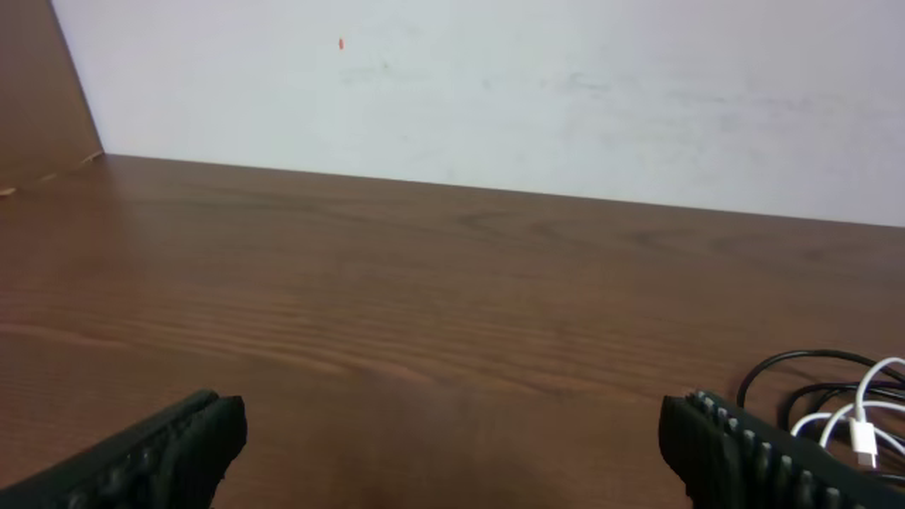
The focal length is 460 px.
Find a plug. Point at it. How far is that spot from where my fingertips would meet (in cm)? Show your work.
Where the fingertips would meet: at (451, 417), depth ≈ 9.5 cm
Plug: at (863, 429), depth ≈ 25.6 cm
Ahead = object depth − fingertip depth = 25.6 − 9.5 = 16.1 cm
Right of the fingertips ≈ 23.0 cm
Down from the fingertips ≈ 6.4 cm
Distance = √(ahead² + right² + down²) = √(16.1² + 23.0² + 6.4²) = 28.8 cm
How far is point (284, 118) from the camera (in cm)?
60.3
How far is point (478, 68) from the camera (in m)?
0.550
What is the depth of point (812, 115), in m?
0.544
